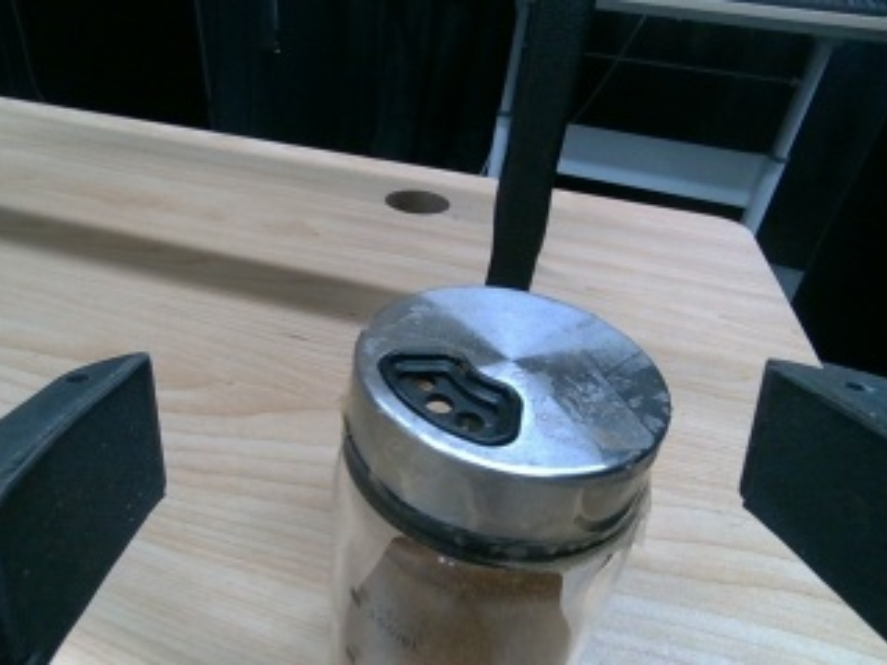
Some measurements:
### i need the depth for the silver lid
approx. 9.6cm

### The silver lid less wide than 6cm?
yes

